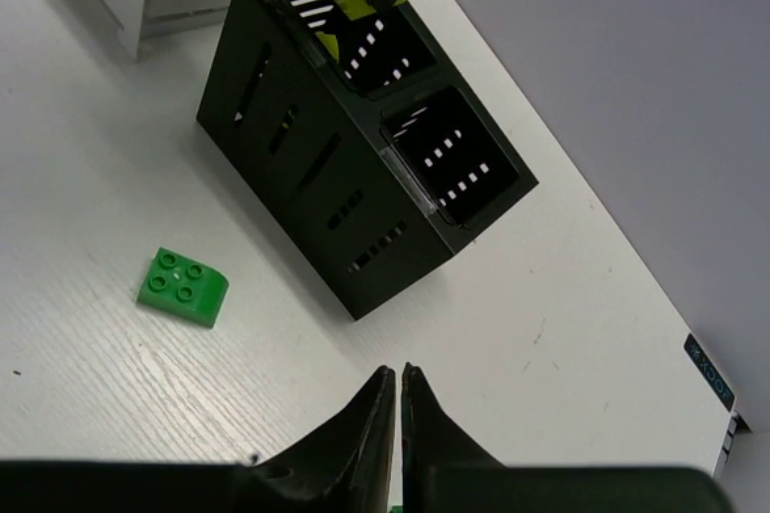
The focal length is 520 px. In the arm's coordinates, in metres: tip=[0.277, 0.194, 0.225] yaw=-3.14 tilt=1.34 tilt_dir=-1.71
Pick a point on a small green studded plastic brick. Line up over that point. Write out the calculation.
Small green studded plastic brick: at (185, 287)
Going straight down, the gripper lands at: (228, 463)
Error right in the picture ≈ -0.047 m
Error up in the picture ≈ 0.098 m
Picture right, in the arm's axes = (cos(yaw), sin(yaw)) = (cos(-3.14), sin(-3.14)) = (-1.000, -0.002)
Picture up, in the arm's axes = (-sin(yaw), cos(yaw)) = (0.002, -1.000)
Move = error right · picture right + error up · picture up = -0.047 · (-1.000, -0.002) + 0.098 · (0.002, -1.000) = (0.047, -0.098) m
Goal = tip + move = (0.277, 0.194) + (0.047, -0.098) = (0.324, 0.096) m
Distance to move = √(0.047² + (-0.098)²) = 0.109 m
Lined up to begin with (within 0.02 m)? 0.109 ≥ 0.02, so no
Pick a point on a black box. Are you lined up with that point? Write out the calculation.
Black box: at (357, 130)
Going straight down, the gripper lands at: (228, 463)
Error right in the picture ≈ 0.012 m
Error up in the picture ≈ 0.164 m
Picture right, in the arm's axes = (cos(yaw), sin(yaw)) = (cos(-3.14), sin(-3.14)) = (-1.000, -0.002)
Picture up, in the arm's axes = (-sin(yaw), cos(yaw)) = (0.002, -1.000)
Move = error right · picture right + error up · picture up = 0.012 · (-1.000, -0.002) + 0.164 · (0.002, -1.000) = (-0.012, -0.164) m
Goal = tip + move = (0.277, 0.194) + (-0.012, -0.164) = (0.265, 0.030) m
Distance to move = √((-0.012)² + (-0.164)²) = 0.164 m
Lined up (within 0.02 m)? 0.164 ≥ 0.02, so no
